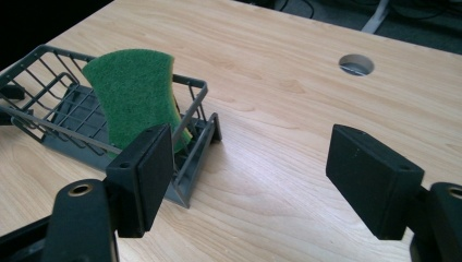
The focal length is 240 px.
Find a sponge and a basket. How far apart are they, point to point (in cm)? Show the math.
Sponge: pixel (133, 98), depth ≈ 20.7 cm
Basket: pixel (33, 117), depth ≈ 22.6 cm
Gap across the image ≈ 10.6 cm
Depth gap = 22.6 - 20.7 = 1.9 cm
Straight-line distance = sqrt(gap across the image^2 + depth gap^2) = sqrt(10.6^2 + 1.9^2) = 10.8 cm
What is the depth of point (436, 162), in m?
0.260
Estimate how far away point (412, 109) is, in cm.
30.2
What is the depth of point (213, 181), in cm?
27.3
